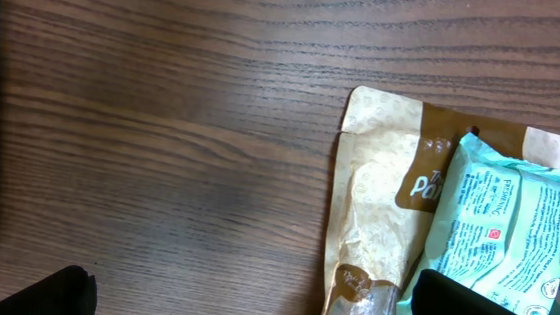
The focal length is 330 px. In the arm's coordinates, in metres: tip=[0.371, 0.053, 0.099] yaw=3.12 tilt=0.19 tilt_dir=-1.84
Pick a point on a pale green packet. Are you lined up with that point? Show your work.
Pale green packet: pixel (494, 246)
Going straight down, the gripper lands at: (236, 178)
Gap right in the picture ≈ 0.140 m
Gap up in the picture ≈ -0.027 m
Picture right, in the arm's axes = (cos(yaw), sin(yaw)) = (cos(3.12), sin(3.12)) = (-1.000, 0.022)
Picture up, in the arm's axes = (-sin(yaw), cos(yaw)) = (-0.022, -1.000)
Move = gap right × picture right + gap up × picture up = 0.140 × (-1.000, 0.022) + (-0.027) × (-0.022, -1.000) = (-0.139, 0.030) m
Goal = tip + move = (0.371, 0.053) + (-0.139, 0.030) = (0.232, 0.083) m
Distance to move = √((-0.139)² + 0.030²) = 0.142 m
Lined up (within 0.02 m)? 0.142 ≥ 0.02, so no
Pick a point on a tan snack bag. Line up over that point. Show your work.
Tan snack bag: pixel (400, 135)
Going straight down, the gripper lands at: (236, 178)
Gap right in the picture ≈ 0.095 m
Gap up in the picture ≈ 0.028 m
Picture right, in the arm's axes = (cos(yaw), sin(yaw)) = (cos(3.12), sin(3.12)) = (-1.000, 0.022)
Picture up, in the arm's axes = (-sin(yaw), cos(yaw)) = (-0.022, -1.000)
Move = gap right × picture right + gap up × picture up = 0.095 × (-1.000, 0.022) + 0.028 × (-0.022, -1.000) = (-0.096, -0.026) m
Goal = tip + move = (0.371, 0.053) + (-0.096, -0.026) = (0.275, 0.027) m
Distance to move = √((-0.096)² + (-0.026)²) = 0.099 m
Lined up before the move (within 0.02 m)? 0.099 ≥ 0.02, so no
